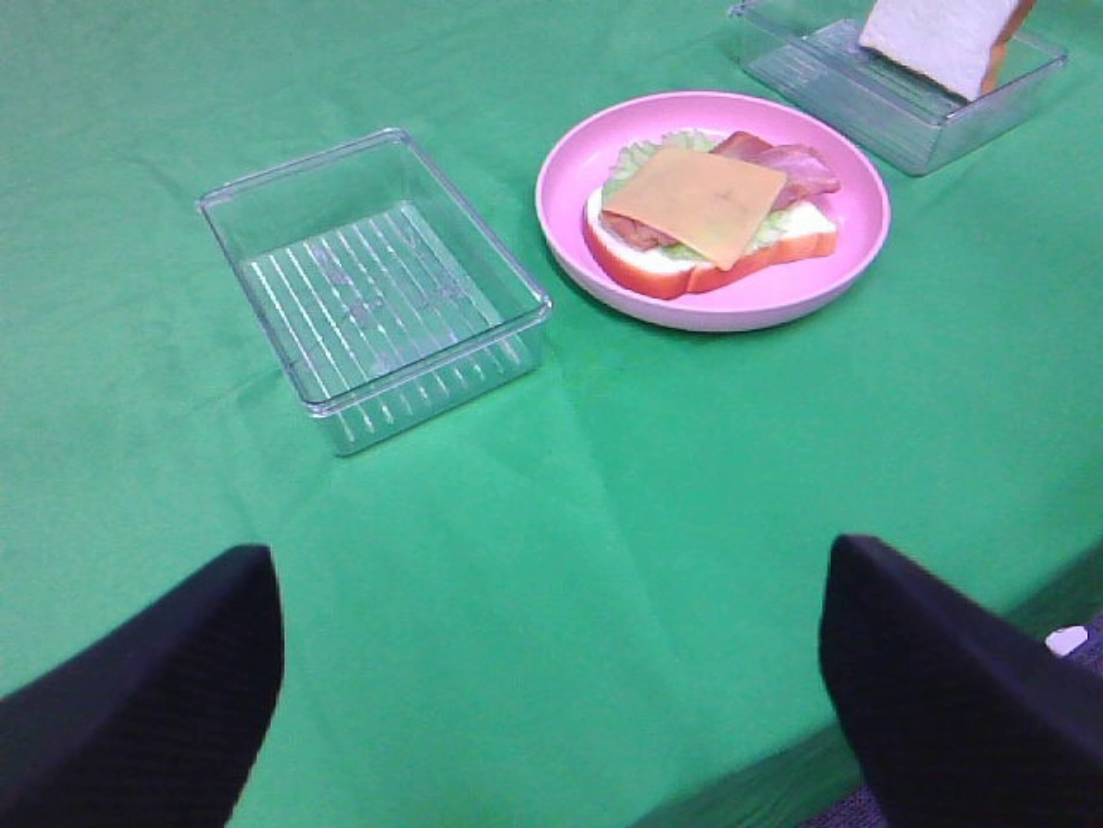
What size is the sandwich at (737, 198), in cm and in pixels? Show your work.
True size: about 15.8 cm
Endpoints: (586, 241), (832, 172)
Size in the image = sqrt((832 - 586)^2 + (241 - 172)^2) = 255 px
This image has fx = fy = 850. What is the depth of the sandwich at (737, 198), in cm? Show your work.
Distance from the camera = focal length * true size / size in the image = 850 * 15.8 / 255 = 52.7 cm
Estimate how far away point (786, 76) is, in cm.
62.6
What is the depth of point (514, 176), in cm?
58.1
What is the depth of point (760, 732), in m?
0.345
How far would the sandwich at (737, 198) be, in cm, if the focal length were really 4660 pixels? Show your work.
Distance from the camera = focal length * true size / size in the image = 4660 * 15.8 / 255 = 288.7 cm
